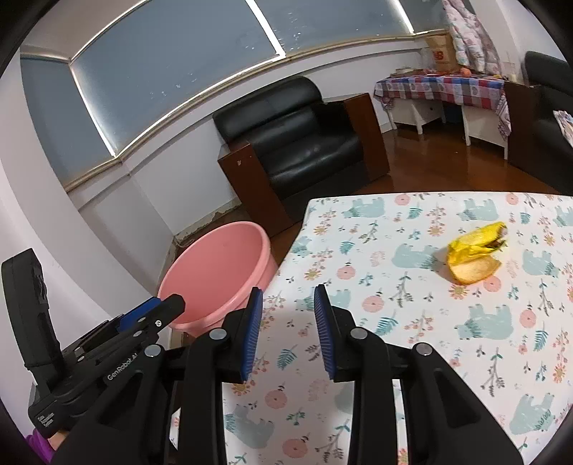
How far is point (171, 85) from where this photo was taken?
1.23 metres

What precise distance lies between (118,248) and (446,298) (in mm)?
1530

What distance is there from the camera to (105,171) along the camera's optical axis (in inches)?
44.74

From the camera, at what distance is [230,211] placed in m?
1.92

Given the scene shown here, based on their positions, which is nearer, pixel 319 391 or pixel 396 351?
pixel 396 351

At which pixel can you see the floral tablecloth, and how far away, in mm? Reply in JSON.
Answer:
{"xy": [411, 322], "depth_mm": 179}

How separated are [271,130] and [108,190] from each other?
4.102ft

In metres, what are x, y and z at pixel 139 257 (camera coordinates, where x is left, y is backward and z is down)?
(1.024, -1.276, 0.147)

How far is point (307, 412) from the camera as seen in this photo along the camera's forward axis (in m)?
0.15

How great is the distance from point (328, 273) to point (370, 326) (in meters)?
0.10

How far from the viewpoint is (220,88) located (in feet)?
4.38

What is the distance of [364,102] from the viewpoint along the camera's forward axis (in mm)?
989

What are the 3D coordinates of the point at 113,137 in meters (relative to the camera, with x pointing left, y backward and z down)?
(1.451, -1.264, -0.822)

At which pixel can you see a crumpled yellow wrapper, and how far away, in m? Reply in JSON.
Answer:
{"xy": [476, 250], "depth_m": 0.163}

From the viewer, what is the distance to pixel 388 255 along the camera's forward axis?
0.25m

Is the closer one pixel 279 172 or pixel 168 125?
pixel 279 172

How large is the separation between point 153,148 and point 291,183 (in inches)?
47.98

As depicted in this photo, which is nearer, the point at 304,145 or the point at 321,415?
the point at 321,415

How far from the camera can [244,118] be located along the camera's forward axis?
1.39m
